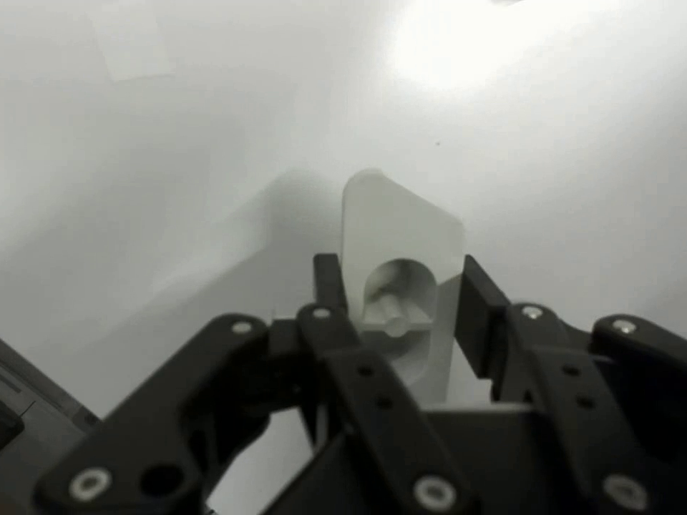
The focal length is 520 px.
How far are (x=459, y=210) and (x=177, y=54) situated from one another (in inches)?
4.27

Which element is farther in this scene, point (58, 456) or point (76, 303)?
point (58, 456)

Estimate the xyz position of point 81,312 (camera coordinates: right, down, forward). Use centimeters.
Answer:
(-9.5, 2.0, 18.5)

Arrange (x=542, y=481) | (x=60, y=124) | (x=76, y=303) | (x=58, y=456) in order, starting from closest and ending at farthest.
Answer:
(x=542, y=481) < (x=60, y=124) < (x=76, y=303) < (x=58, y=456)

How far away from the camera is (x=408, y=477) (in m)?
0.07

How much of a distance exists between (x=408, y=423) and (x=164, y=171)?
127 millimetres

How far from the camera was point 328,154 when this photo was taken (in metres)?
0.18

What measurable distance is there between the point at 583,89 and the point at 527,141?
24 mm

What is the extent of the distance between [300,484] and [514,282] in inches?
5.75

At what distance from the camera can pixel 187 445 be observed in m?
0.09

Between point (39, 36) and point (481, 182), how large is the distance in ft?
0.49

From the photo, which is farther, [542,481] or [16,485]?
[16,485]

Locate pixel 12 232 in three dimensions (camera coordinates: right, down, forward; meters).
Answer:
(-0.113, -0.009, 0.172)

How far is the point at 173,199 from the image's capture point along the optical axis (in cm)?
17.6

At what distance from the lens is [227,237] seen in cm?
18.3

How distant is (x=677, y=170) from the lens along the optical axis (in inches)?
7.75

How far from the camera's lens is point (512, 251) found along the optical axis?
0.655 ft

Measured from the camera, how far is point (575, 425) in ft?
0.27

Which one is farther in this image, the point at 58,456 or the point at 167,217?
the point at 58,456

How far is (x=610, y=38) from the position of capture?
17.8 centimetres

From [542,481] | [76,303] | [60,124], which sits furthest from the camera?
[76,303]

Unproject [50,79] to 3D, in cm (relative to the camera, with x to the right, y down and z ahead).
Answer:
(-9.2, -5.6, 15.8)

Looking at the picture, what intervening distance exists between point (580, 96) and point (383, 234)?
0.280 feet
